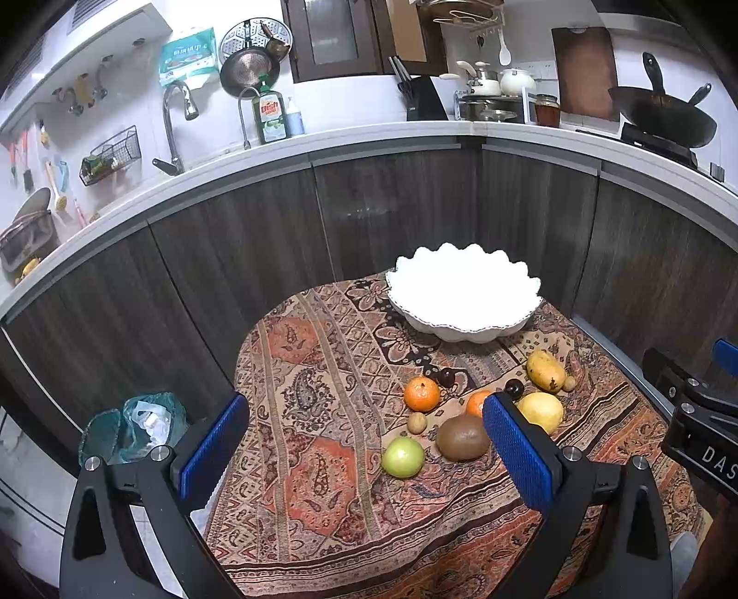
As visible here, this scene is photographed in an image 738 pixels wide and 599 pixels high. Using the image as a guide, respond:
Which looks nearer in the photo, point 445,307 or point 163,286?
point 445,307

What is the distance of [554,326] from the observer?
413mm

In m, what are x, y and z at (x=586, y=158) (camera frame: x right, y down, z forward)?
(0.406, -0.284, 0.343)

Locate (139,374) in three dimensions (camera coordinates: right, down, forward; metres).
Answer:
(-0.694, 0.189, 0.648)

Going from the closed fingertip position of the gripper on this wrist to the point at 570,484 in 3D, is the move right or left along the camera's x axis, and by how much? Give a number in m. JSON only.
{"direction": "right", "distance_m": 0.055}

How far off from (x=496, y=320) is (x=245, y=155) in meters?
0.577

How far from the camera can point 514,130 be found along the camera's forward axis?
18.31 inches

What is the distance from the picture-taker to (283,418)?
36.6cm

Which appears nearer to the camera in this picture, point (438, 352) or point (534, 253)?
point (438, 352)

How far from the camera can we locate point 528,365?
36.0cm

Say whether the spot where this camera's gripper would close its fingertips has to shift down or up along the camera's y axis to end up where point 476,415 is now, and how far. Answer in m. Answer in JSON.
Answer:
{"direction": "down", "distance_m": 0.083}

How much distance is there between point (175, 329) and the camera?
62.9 centimetres

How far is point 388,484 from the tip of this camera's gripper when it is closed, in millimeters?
220

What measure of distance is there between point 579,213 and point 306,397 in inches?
23.51

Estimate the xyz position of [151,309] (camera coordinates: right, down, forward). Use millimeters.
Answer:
(-546, -8, 575)

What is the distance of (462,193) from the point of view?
2.324 feet

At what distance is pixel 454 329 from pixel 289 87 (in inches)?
42.13

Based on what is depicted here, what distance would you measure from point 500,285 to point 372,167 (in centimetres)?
38.6

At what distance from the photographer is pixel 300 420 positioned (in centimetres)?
36.3

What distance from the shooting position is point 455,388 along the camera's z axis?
378 mm

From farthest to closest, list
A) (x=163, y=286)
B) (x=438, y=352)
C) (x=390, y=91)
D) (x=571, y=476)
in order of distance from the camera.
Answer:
(x=390, y=91) → (x=163, y=286) → (x=438, y=352) → (x=571, y=476)

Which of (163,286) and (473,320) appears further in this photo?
(163,286)

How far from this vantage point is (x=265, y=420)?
0.364 meters

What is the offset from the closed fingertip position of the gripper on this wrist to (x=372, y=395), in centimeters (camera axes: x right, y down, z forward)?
(0.9, 8.1, 25.7)

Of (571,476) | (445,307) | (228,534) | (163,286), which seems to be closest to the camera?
(571,476)

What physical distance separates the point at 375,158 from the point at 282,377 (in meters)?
0.508

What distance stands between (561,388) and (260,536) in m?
0.442
